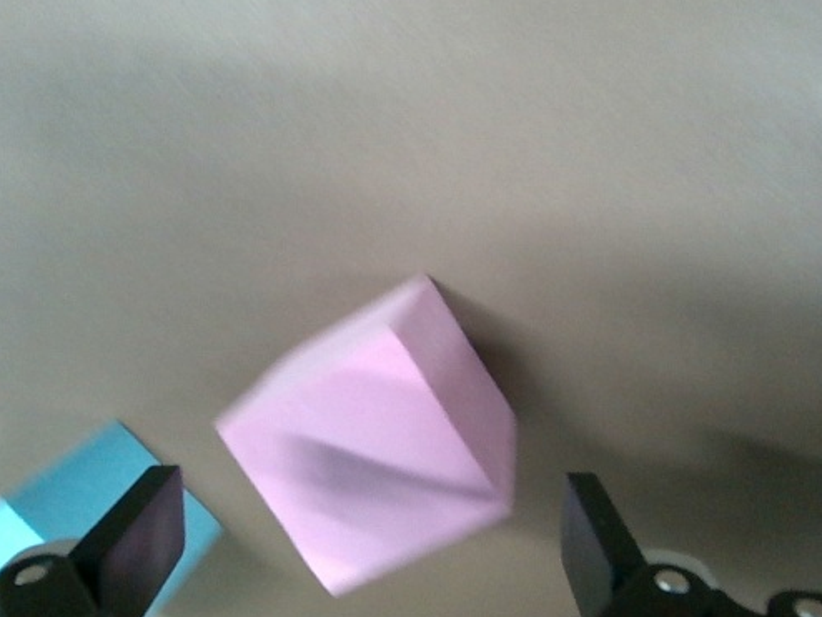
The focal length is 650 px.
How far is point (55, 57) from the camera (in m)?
0.23
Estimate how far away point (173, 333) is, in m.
0.25
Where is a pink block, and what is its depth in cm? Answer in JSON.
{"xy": [373, 439], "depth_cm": 17.3}
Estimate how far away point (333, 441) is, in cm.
17.5
